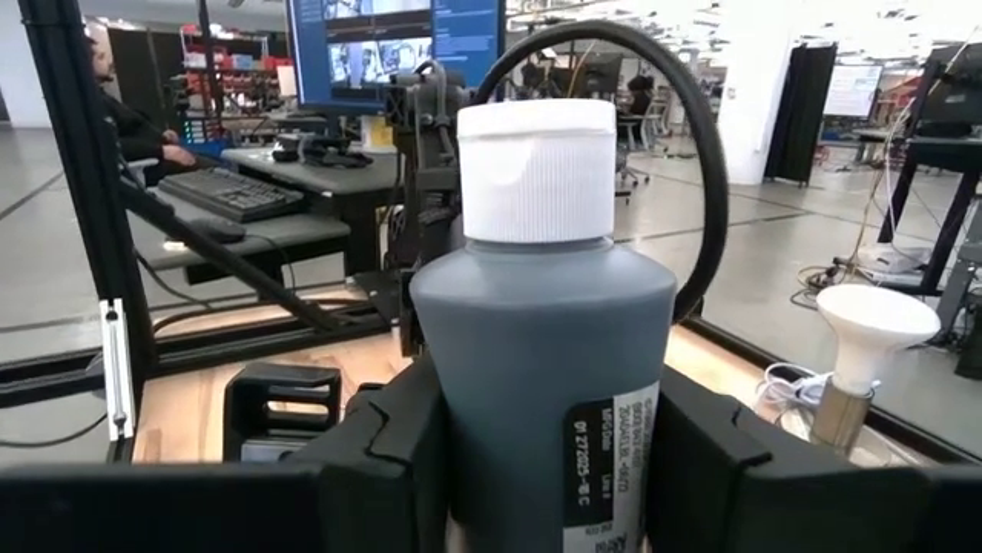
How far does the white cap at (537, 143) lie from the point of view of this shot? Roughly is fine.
7 cm
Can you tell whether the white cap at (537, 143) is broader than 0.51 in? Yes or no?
Yes
